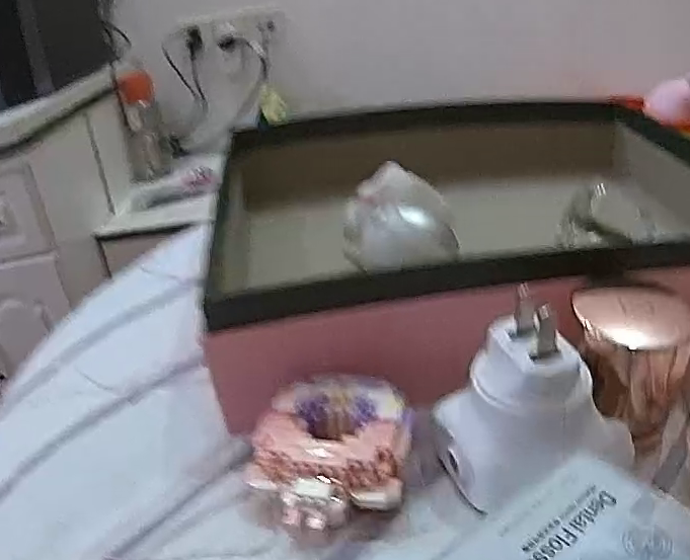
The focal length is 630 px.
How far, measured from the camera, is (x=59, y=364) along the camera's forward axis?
292mm

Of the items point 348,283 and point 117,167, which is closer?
point 348,283

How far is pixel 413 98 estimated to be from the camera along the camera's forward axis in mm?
1435

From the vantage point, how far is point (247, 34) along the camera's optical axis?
138.7 cm

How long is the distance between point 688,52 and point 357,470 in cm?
150.9

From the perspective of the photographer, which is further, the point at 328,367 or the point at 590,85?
the point at 590,85

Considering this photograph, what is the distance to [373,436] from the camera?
0.194 m

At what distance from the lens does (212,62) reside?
4.639 feet

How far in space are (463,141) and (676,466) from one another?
290 mm

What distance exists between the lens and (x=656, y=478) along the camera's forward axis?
19.1cm

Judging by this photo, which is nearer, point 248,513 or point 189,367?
point 248,513

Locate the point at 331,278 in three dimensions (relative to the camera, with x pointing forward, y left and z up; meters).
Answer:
(0.213, 0.004, 0.000)

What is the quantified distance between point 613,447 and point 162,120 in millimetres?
1434

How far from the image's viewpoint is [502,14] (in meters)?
1.315

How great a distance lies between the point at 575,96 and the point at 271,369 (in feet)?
4.521

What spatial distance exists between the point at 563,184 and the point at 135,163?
1202 mm

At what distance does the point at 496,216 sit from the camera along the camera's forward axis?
1.239ft

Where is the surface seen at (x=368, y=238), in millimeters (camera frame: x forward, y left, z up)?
(283, -10, 19)

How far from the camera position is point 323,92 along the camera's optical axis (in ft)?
4.744

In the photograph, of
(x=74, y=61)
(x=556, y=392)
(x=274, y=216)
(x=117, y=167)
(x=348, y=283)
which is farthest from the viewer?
(x=117, y=167)

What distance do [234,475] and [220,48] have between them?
4.481 feet

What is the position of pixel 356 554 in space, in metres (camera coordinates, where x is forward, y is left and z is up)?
(0.176, -0.003, -0.083)

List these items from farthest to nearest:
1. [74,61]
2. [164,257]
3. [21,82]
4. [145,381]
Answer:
[74,61], [21,82], [164,257], [145,381]
